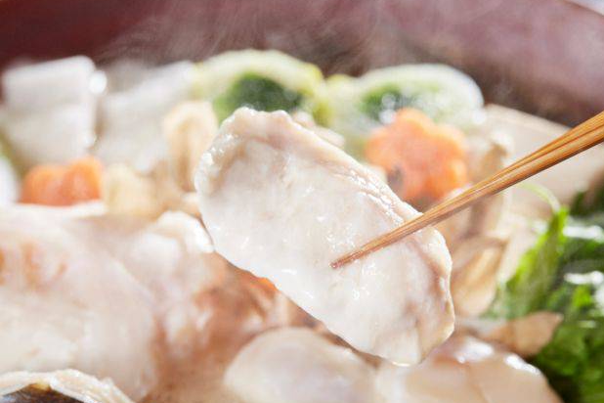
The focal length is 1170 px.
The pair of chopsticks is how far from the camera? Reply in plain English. Somewhere near 25.7 cm.
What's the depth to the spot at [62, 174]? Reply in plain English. Its depth is about 42.3 cm.
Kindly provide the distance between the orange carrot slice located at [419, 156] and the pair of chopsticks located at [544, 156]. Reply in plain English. Roughly 17.8 cm.
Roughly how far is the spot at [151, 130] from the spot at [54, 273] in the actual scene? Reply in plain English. It comes to 13.5 cm.
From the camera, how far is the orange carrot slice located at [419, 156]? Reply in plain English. 43.5 cm or so.
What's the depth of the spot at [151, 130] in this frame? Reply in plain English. Maybe 45.2 cm.
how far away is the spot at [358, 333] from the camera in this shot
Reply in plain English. Close to 27.6 cm.
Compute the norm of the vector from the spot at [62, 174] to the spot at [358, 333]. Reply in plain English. About 18.6 cm apart.
